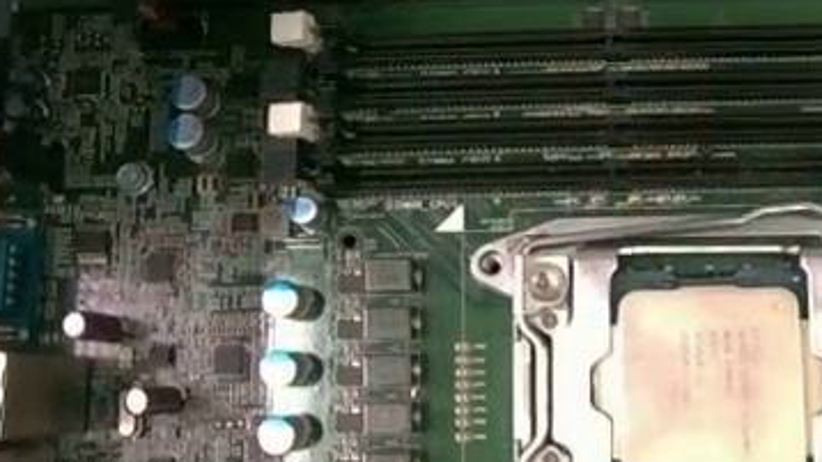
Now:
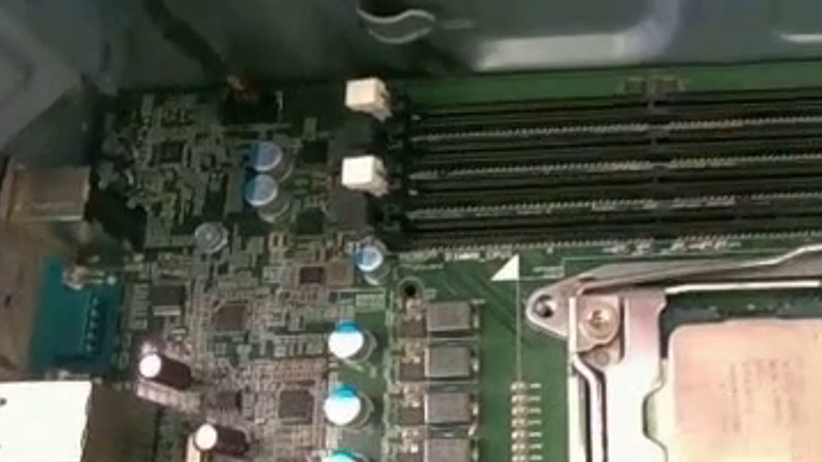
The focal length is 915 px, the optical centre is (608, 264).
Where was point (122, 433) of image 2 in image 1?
[51, 390]
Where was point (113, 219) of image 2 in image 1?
[24, 164]
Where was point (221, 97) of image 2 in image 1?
[136, 24]
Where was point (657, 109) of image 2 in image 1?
[616, 46]
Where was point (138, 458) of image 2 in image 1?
[72, 413]
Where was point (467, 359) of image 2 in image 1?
[408, 319]
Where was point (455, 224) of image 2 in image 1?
[396, 171]
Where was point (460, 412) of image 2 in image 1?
[400, 374]
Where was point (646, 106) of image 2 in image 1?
[604, 43]
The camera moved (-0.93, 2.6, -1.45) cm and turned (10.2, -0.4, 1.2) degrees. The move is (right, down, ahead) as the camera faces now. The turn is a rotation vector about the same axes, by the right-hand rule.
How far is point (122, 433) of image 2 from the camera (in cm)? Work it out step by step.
Same point in image 1: (51, 390)
Lens distortion: small
Without the rotation = (51, 390) rotated by (-10.2, 0.4, -1.2) degrees = (41, 573)
Shift in y = 573 - 433 = 140 px
Pixels from centre = 573 - 264 = 309 px
Depth = (focal length * move down - pixels from centre * move ahead) / shift = (915 * 2.6 - 309 * (-1.45)) / 140 = (2379 - (-448.05)) / 140 = 2827.05 / 140 = 20.2 cm
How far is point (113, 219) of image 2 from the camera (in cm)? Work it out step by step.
Same point in image 1: (24, 164)
Lens distortion: small
Without the rotation = (24, 164) rotated by (-10.2, 0.4, -1.2) degrees = (34, 340)
Shift in y = 340 - 219 = 121 px
Pixels from centre = 340 - 264 = 76 px
Depth = (focal length * move down - pixels from centre * move ahead) / shift = (915 * 2.6 - 76 * (-1.45)) / 121 = (2379 - (-110.2)) / 121 = 2489.2 / 121 = 20.6 cm
